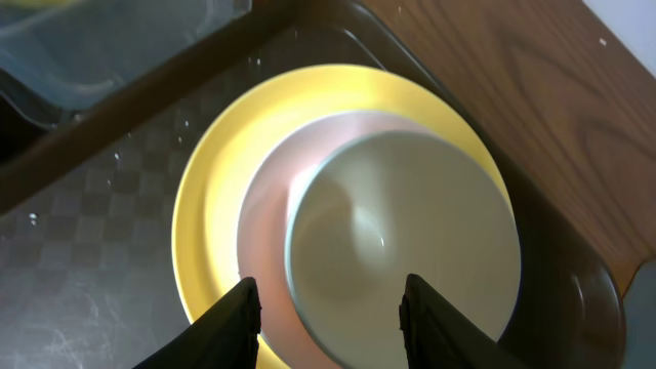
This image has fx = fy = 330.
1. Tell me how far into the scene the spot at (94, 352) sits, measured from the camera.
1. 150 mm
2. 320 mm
1. 150 mm
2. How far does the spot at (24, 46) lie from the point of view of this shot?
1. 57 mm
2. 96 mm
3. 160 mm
3. 160 mm
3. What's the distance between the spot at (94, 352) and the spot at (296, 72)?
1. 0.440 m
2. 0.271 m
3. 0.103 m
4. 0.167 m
4. 0.167 m
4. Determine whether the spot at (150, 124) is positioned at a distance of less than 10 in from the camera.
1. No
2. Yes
2. Yes
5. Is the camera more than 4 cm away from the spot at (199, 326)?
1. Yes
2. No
1. Yes
